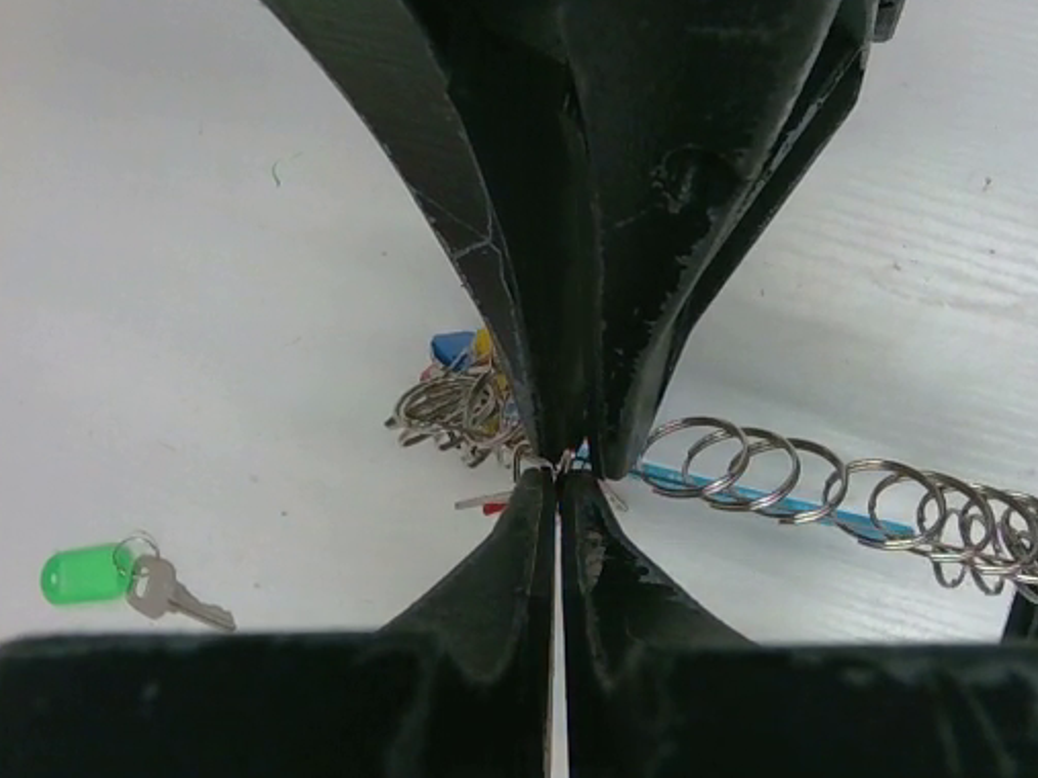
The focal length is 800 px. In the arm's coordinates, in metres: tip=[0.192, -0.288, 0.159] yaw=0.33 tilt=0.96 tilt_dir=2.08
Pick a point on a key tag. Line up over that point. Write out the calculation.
Key tag: pixel (82, 574)
Spot straight below the gripper: (662, 450)
Gap right in the image ≈ -0.246 m
Gap up in the image ≈ -0.051 m
Image right, in the arm's axes = (cos(yaw), sin(yaw)) = (cos(0.33), sin(0.33)) = (0.946, 0.324)
Image up, in the arm's axes = (-sin(yaw), cos(yaw)) = (-0.324, 0.946)
Move = gap right × image right + gap up × image up = -0.246 × (0.946, 0.324) + (-0.051) × (-0.324, 0.946) = (-0.216, -0.128) m
New position = tip + move = (0.192, -0.288) + (-0.216, -0.128) = (-0.024, -0.416) m
Distance to move = √((-0.216)² + (-0.128)²) = 0.251 m
Lined up before the move (within 0.02 m)? 0.251 ≥ 0.02, so no
